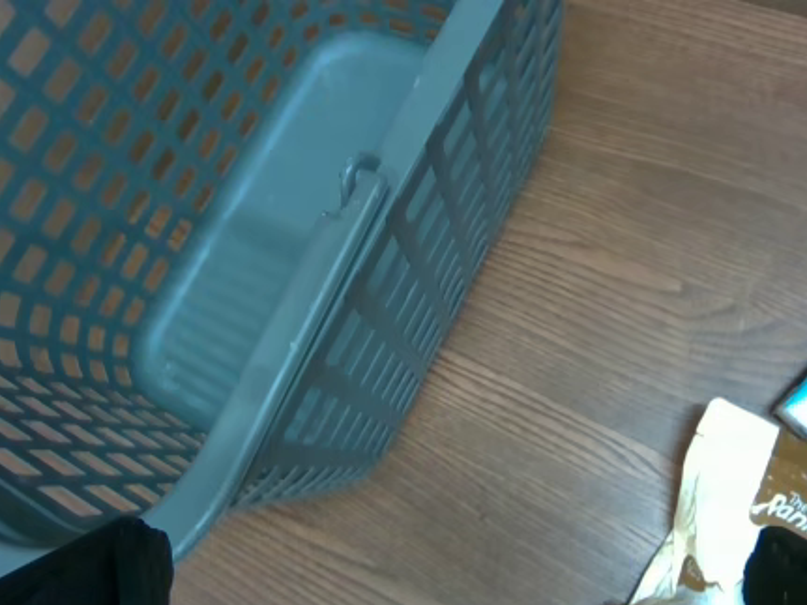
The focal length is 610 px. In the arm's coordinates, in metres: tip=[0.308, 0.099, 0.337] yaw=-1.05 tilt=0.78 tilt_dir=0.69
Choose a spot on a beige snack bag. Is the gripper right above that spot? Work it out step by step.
Beige snack bag: pixel (762, 480)
Going straight down, the gripper lands at: (530, 537)
Error right in the image ≈ 0.140 m
Error up in the image ≈ 0.033 m
Image right, in the arm's axes = (cos(yaw), sin(yaw)) = (cos(-1.05), sin(-1.05)) = (0.498, -0.867)
Image up, in the arm's axes = (-sin(yaw), cos(yaw)) = (0.867, 0.498)
Move = error right × image right + error up × image up = 0.140 × (0.498, -0.867) + 0.033 × (0.867, 0.498) = (0.098, -0.105) m
Goal = tip + move = (0.308, 0.099) + (0.098, -0.105) = (0.406, -0.006) m
Distance to move = √(0.098² + (-0.105)²) = 0.144 m
Lined up (within 0.02 m)? 0.144 ≥ 0.02, so no
